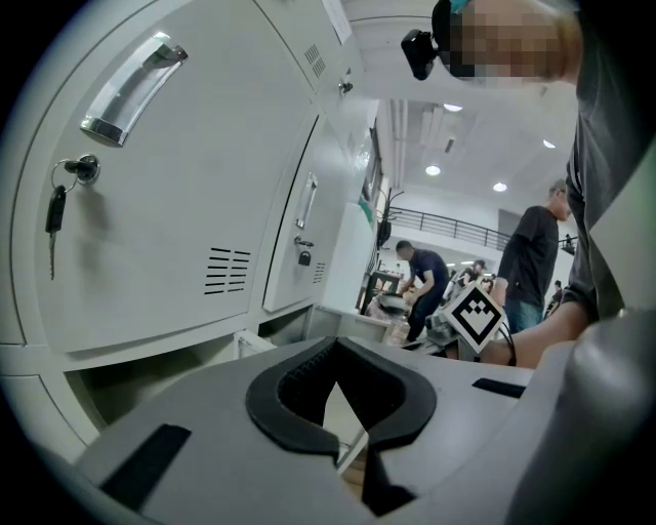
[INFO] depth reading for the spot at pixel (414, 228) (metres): 5.52
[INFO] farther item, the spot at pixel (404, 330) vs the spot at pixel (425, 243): spot at pixel (425, 243)
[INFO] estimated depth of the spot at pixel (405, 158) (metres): 4.43
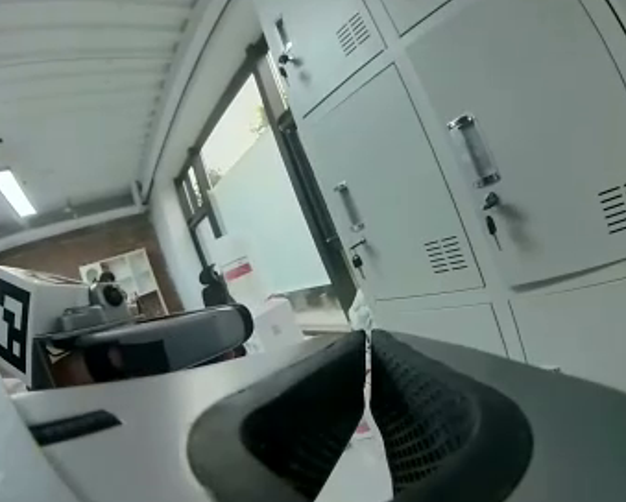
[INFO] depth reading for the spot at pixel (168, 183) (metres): 3.92
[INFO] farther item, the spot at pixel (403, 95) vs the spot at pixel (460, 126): spot at pixel (403, 95)
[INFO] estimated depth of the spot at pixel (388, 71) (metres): 0.40
